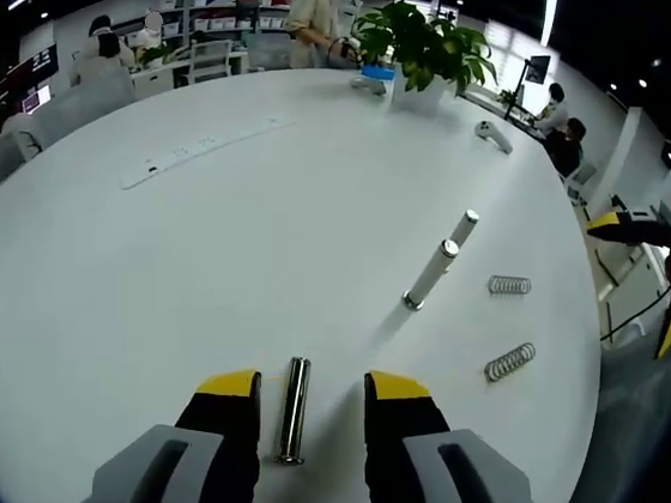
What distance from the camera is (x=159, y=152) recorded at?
0.921 ft

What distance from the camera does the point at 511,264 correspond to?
0.753 ft

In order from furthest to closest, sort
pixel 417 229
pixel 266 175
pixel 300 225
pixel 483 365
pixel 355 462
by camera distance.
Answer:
pixel 266 175, pixel 417 229, pixel 300 225, pixel 483 365, pixel 355 462

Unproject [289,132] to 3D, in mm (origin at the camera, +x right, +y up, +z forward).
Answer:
(-69, 184, 355)

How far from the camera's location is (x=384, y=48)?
50.8cm

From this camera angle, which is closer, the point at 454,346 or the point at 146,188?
the point at 454,346

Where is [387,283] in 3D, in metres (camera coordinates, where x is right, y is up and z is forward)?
(0.039, -0.024, 0.186)

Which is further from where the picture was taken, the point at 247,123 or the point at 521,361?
the point at 247,123

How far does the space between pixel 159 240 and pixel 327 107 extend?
455 millimetres

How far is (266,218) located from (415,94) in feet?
1.968

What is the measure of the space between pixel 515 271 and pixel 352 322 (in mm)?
196

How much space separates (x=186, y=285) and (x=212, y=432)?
0.124 metres

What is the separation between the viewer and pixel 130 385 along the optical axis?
3.90 inches

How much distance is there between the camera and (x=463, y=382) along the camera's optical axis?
0.138m

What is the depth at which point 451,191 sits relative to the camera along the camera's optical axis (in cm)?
30.7

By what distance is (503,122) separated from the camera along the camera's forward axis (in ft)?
3.644

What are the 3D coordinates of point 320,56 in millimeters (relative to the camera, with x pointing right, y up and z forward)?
(-60, 1055, 1074)

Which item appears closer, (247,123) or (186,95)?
(247,123)

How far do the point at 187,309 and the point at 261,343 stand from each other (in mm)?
56

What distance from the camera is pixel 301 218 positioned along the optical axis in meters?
0.220

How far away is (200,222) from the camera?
0.199m

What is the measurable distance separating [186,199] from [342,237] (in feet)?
0.520

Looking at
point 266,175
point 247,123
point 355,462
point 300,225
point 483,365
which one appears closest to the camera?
point 355,462
